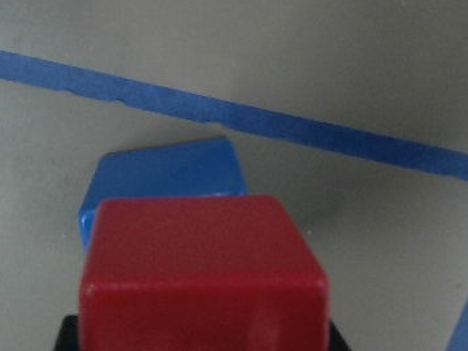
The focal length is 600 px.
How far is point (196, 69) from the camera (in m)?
0.21
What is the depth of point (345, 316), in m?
0.23
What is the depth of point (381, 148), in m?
0.21
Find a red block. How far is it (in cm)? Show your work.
Pixel: (206, 290)
Endpoints: (79, 318), (328, 318)
Apparent size = 328 - 79 = 249 px
Physical size ≈ 4.9 cm
Distance = focal length · physical size / apparent size = 600 · 4.9 / 249 = 11.8 cm
